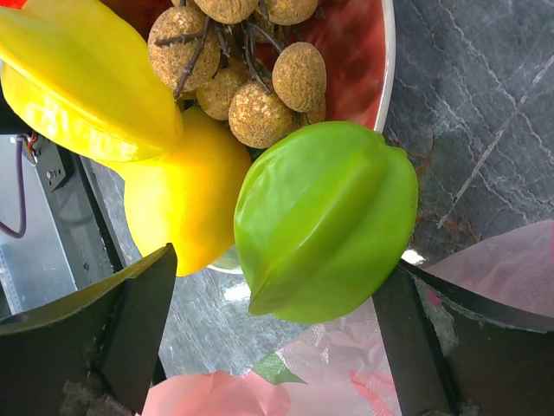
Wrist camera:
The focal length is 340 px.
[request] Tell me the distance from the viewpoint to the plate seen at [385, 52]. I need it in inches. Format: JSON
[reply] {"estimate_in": 4.8}
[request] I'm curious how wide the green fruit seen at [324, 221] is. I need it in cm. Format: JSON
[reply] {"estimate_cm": 6.4}
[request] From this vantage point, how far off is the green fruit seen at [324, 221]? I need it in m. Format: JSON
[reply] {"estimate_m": 0.102}
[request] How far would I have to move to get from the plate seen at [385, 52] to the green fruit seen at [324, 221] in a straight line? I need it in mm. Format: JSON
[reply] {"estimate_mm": 68}
